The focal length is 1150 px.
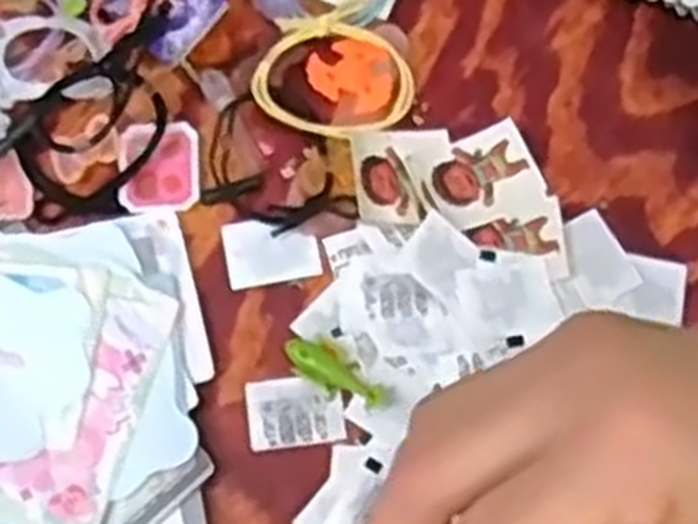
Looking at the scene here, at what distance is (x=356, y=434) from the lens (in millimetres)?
388

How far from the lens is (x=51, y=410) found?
37.4 centimetres

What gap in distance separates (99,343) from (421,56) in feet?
0.50

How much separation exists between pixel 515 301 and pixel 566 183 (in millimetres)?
51

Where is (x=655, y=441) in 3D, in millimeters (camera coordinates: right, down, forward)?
(66, 39, 246)

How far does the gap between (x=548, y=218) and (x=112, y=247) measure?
15.1cm

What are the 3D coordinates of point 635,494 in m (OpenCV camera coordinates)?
(0.062, 0.051, 0.248)

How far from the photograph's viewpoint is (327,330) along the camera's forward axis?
39.5 centimetres

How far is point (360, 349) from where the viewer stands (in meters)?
0.39

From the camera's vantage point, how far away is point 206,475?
37.7 centimetres

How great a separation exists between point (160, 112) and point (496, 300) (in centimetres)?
13.5

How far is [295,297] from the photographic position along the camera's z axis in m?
0.40

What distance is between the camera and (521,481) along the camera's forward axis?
0.838 ft

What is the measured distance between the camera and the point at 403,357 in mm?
391

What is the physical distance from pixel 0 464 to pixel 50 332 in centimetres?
4.6

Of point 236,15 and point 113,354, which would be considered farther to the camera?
point 236,15

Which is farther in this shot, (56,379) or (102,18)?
(102,18)

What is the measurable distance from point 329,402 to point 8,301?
112 mm

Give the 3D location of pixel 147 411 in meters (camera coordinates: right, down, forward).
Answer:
(-0.067, 0.050, 0.378)

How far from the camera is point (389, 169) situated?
0.40 m
